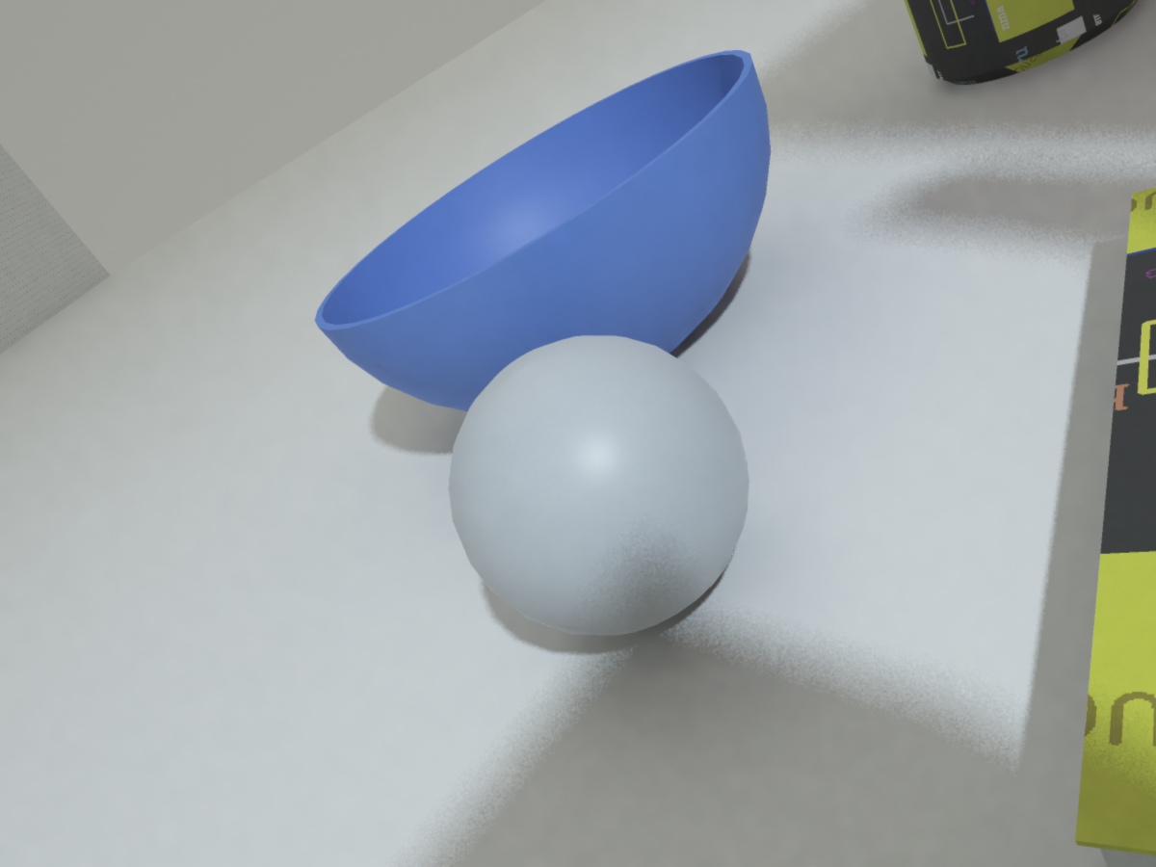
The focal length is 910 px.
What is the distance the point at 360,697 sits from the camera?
0.820ft

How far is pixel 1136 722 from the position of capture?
0.118 meters

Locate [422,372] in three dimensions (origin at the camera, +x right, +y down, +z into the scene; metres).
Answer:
(-0.049, -0.019, 0.289)

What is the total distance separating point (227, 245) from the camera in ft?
6.549

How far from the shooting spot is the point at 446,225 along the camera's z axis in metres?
0.410

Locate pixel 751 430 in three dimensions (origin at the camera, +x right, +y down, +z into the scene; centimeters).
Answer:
(4.9, -0.1, 25.7)

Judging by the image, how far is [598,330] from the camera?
0.901 feet

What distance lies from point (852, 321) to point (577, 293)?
8.5cm

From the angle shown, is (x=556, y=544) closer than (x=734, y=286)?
Yes

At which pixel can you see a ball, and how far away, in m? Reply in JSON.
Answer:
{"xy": [598, 485], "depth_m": 0.172}

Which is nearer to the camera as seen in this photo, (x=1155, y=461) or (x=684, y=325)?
(x=1155, y=461)

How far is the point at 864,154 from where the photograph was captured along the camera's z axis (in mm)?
389

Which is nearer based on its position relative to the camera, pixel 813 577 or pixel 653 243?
pixel 813 577

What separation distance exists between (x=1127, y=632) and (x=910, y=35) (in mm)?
461

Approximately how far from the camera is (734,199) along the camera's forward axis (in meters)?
0.279

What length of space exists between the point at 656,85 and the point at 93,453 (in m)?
0.615

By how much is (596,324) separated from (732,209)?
56 millimetres

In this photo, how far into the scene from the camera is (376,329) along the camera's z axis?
0.918 feet
